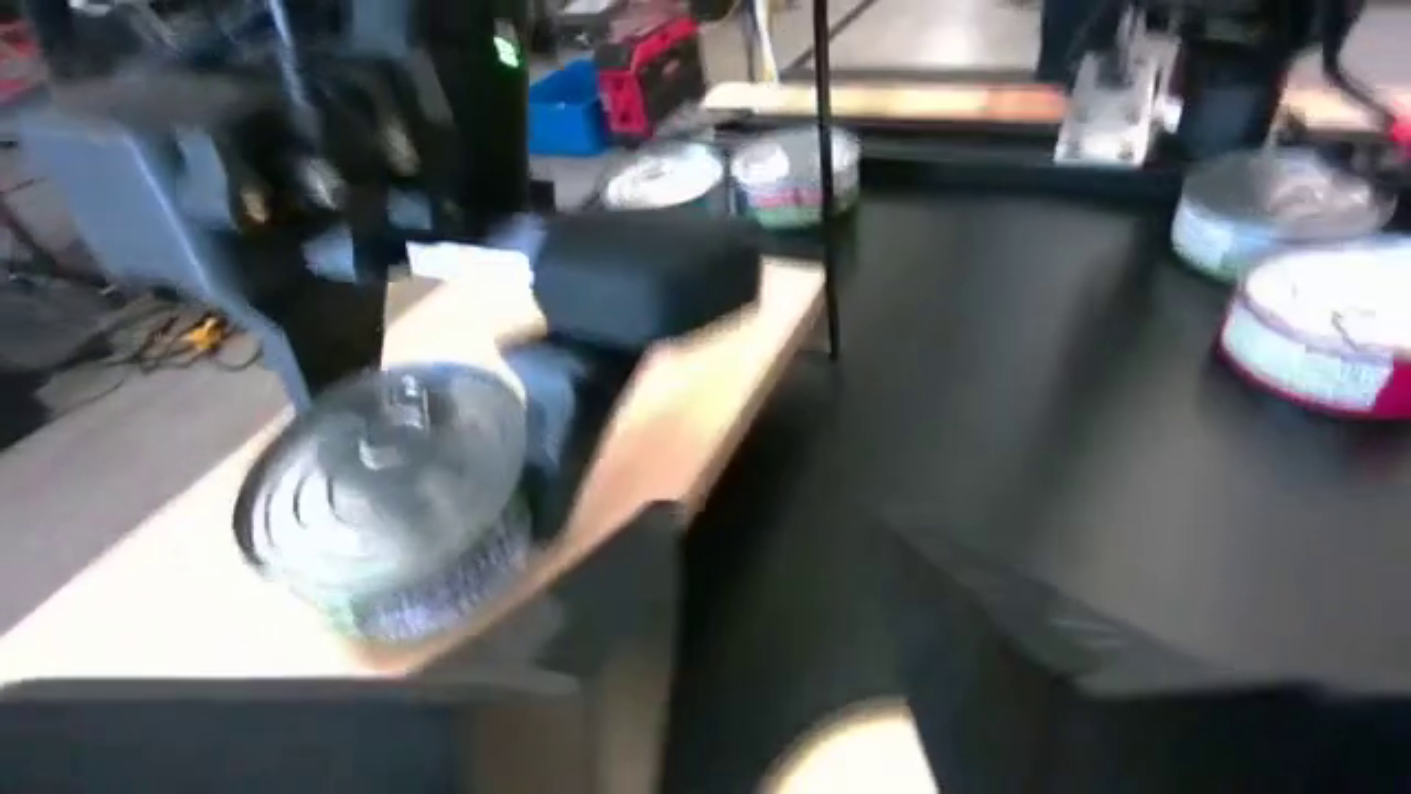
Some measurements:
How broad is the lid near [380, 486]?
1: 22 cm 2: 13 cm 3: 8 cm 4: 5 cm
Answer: 3
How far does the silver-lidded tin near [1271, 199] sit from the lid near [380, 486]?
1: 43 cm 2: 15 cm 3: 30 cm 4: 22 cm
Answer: 1
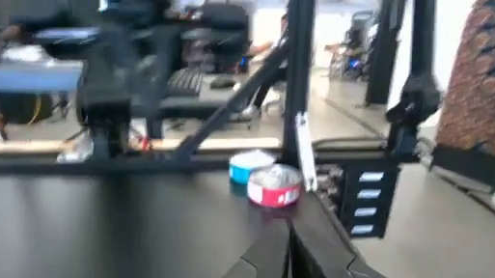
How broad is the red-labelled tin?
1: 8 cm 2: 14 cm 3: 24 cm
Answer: 1
